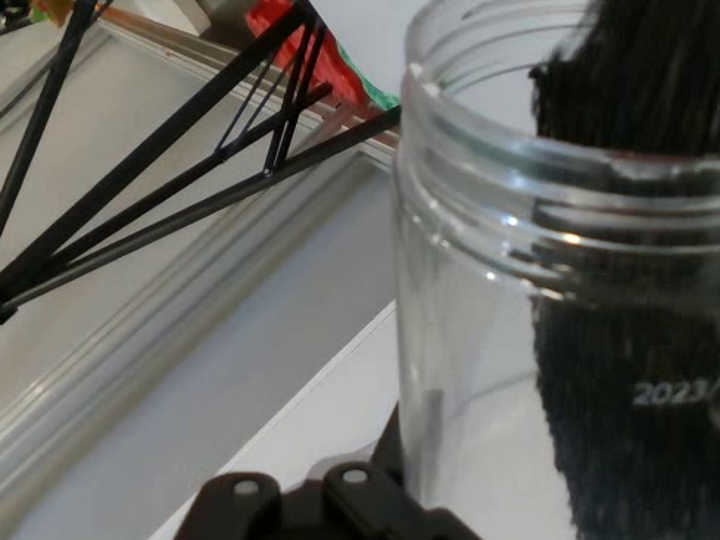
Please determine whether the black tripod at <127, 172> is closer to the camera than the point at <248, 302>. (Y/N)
Y.
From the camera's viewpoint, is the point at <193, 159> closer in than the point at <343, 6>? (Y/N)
N.
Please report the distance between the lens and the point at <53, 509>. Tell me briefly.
102.9 cm or so.
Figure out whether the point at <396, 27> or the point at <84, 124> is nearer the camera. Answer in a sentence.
Pretty sure it's the point at <396, 27>.
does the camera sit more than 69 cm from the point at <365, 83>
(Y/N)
Y.
